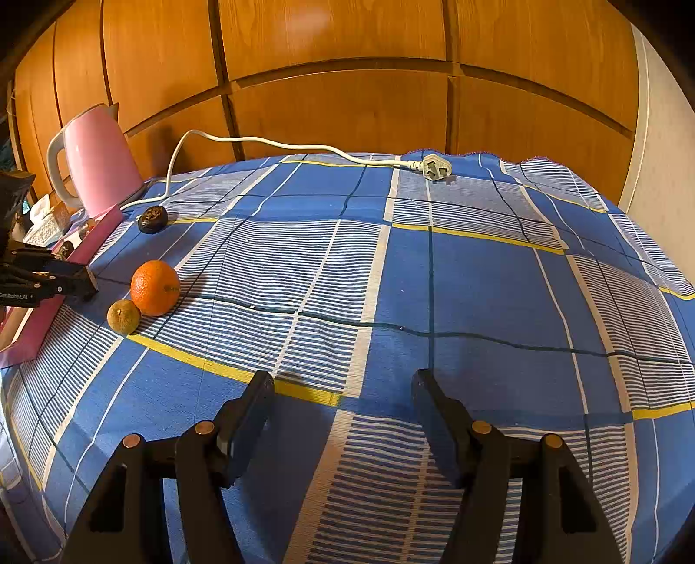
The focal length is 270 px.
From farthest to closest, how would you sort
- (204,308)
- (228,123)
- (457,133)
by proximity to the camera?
(228,123) > (457,133) > (204,308)

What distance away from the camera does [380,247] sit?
0.632 feet

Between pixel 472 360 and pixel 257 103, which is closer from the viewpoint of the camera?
pixel 472 360

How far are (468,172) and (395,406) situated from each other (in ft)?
1.097

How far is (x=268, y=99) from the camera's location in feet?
1.129

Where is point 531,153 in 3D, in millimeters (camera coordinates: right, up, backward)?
(311, 247, -305)

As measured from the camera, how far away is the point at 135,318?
0.146m

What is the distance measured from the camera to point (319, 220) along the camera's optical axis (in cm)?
22.7

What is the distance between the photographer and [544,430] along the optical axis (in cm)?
8.9

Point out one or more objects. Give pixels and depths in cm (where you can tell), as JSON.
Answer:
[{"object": "pink kettle", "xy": [100, 169]}, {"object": "plug", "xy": [435, 167], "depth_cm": 27.4}]

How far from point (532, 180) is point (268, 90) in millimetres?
450

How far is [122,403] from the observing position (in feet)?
0.358

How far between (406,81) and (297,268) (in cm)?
34.9

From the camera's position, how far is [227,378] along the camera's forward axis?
0.408 ft

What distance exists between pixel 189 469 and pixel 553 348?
0.586ft

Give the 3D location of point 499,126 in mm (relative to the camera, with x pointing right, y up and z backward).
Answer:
(246, 276, -296)

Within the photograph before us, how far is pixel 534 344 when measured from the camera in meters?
0.123

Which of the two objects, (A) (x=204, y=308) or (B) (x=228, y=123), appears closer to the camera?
(A) (x=204, y=308)
